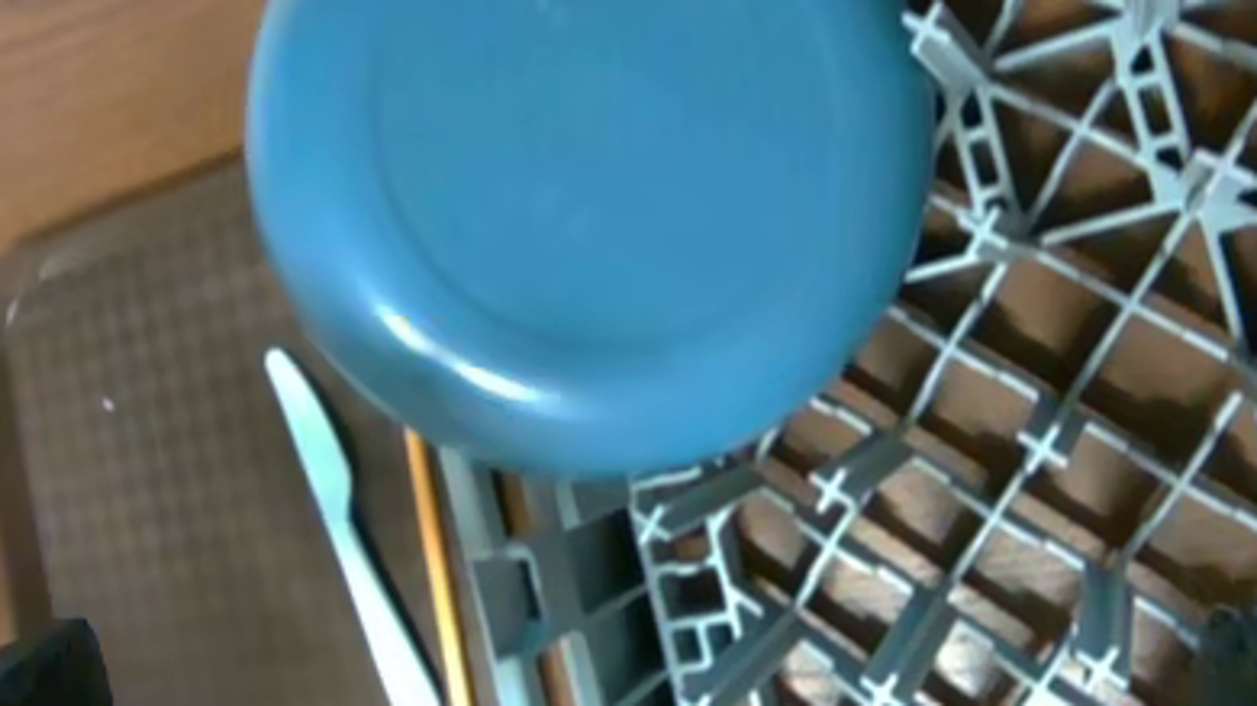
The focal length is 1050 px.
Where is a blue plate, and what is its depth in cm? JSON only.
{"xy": [591, 133], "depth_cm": 26.0}
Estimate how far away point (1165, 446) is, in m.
0.312
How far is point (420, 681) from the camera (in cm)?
42.9
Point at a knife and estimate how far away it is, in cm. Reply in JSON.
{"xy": [391, 639], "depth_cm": 43.4}
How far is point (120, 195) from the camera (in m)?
0.501
